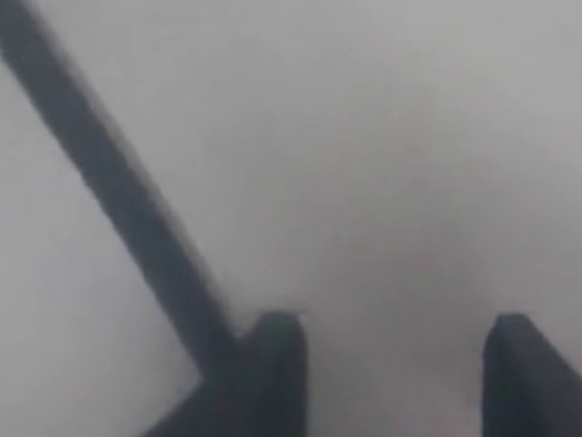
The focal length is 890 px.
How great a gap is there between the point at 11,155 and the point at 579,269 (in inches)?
3.34

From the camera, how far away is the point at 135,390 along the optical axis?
134 millimetres

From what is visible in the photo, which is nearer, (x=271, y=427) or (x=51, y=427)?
(x=271, y=427)

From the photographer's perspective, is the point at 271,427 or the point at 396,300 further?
the point at 396,300

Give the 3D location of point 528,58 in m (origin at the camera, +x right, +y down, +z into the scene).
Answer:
(0.036, -0.024, 0.130)

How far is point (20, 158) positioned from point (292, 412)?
0.057 m

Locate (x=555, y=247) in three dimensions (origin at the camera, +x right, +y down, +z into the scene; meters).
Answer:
(0.040, 0.005, 0.131)

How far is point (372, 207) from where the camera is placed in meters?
0.132

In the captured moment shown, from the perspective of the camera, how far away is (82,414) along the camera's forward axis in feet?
0.442

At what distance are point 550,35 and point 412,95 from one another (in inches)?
0.91

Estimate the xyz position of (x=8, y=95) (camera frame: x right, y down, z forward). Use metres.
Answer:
(-0.040, -0.018, 0.134)

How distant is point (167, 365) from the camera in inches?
5.28

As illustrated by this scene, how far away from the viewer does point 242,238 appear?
133 millimetres

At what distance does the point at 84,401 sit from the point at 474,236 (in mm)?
61

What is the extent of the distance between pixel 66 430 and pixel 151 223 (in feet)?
0.103

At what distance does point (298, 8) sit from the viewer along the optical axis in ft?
0.433

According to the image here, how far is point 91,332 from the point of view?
5.29 inches

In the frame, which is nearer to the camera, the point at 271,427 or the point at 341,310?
the point at 271,427

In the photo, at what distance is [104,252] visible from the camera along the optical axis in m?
0.134

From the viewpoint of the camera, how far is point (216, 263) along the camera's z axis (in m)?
0.134

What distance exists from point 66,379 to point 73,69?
0.146ft
